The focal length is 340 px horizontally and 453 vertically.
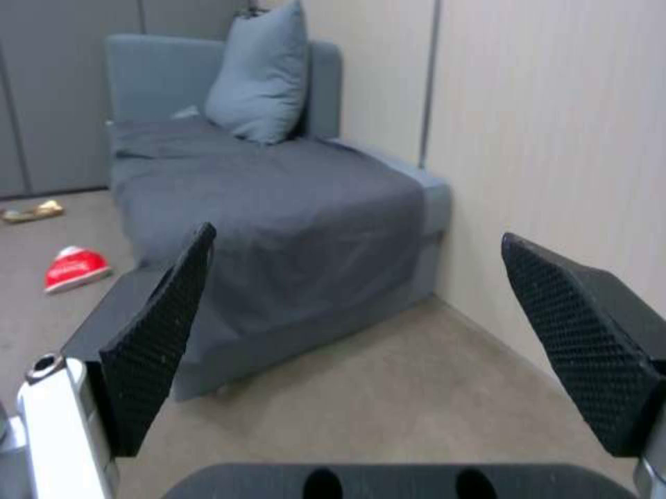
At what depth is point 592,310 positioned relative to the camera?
0.08 m

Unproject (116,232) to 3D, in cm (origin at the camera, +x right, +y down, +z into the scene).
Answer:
(-85.0, -5.2, 130.1)

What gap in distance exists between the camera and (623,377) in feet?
0.24

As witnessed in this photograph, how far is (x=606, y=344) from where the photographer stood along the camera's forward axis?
0.08 m

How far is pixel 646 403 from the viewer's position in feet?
0.23

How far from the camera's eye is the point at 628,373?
7.2 centimetres

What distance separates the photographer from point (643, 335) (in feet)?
0.24

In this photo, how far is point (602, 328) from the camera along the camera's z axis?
78 millimetres

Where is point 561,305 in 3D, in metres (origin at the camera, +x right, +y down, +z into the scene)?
(0.063, 0.011, 0.092)

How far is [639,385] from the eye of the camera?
0.07 meters

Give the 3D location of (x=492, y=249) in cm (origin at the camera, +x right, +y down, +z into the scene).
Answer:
(40.5, 0.0, 85.8)

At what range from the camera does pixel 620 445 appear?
0.08m
